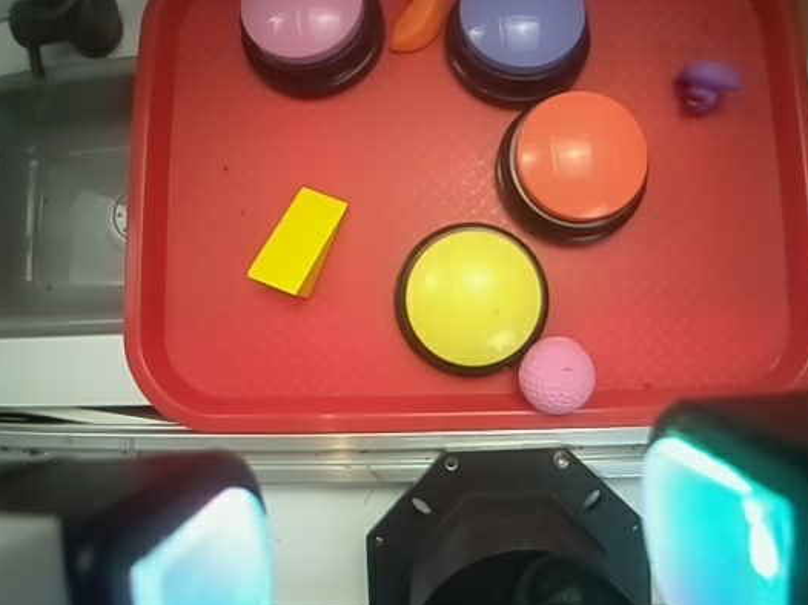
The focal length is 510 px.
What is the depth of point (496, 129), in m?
0.304
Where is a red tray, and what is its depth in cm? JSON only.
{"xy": [735, 309], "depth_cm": 29.7}
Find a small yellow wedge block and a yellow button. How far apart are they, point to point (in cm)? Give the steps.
Small yellow wedge block: pixel (300, 241), depth ≈ 28.2 cm
Yellow button: pixel (472, 297), depth ≈ 26.4 cm
Offset in the image plane ≈ 10.1 cm
Depth offset = 28.2 − 26.4 = 1.8 cm
Straight-line distance = √(offset in the image plane² + depth offset²) = √(10.1² + 1.8²) = 10.3 cm
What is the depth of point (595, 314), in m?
0.295
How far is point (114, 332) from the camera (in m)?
0.290
